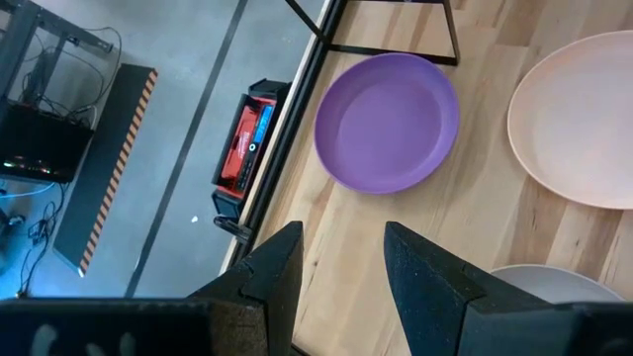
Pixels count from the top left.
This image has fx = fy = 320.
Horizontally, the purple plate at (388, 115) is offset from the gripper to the right.
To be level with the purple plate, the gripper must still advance 356 millimeters.
